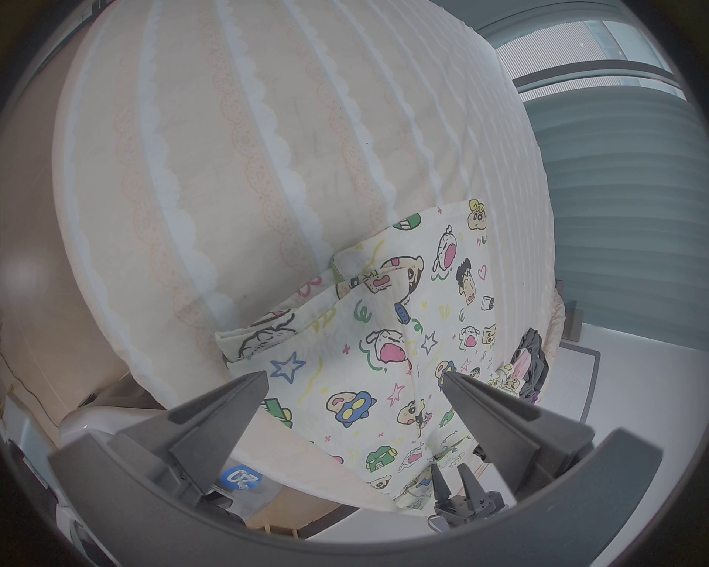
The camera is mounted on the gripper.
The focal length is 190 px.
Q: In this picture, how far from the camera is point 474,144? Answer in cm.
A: roughly 23.6 cm
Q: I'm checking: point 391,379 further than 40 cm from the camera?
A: no
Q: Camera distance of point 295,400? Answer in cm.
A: roughly 12.6 cm
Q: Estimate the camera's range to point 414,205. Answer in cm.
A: roughly 17.8 cm
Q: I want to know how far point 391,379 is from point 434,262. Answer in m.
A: roughly 0.132 m
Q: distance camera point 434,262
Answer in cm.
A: roughly 20.3 cm
